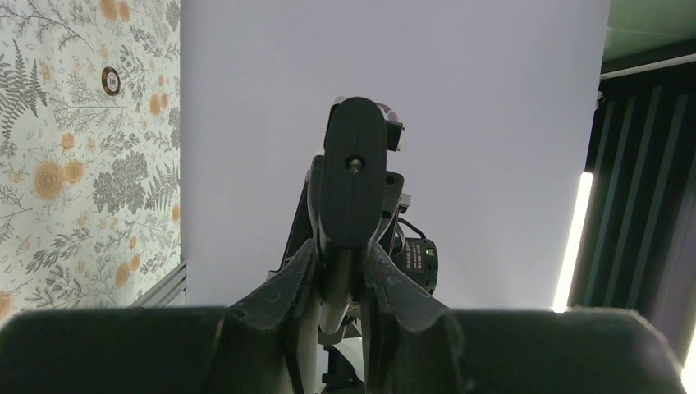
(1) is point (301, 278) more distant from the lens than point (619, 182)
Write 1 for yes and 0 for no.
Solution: 0
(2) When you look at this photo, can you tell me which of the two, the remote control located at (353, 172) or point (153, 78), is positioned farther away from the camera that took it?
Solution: Point (153, 78)
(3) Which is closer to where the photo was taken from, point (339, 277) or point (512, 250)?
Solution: Point (339, 277)
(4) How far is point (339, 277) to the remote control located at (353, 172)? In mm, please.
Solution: 32 mm
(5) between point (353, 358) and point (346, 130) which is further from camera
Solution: Point (353, 358)
